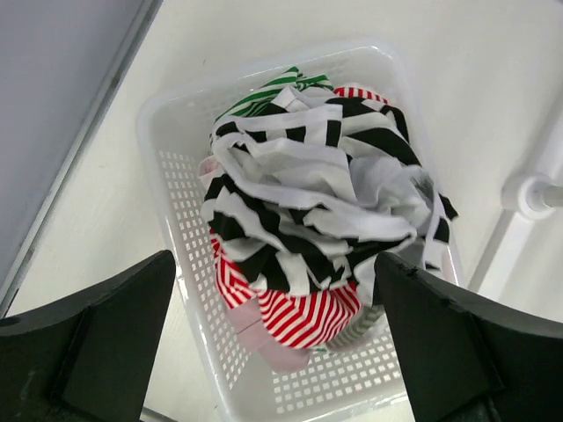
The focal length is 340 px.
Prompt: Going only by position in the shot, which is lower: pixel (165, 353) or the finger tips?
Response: Pixel (165, 353).

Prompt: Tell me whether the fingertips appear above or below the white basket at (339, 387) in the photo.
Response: Above.

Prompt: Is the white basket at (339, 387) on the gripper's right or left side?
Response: Right.

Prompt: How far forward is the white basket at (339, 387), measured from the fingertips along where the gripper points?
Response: Roughly 10 millimetres.

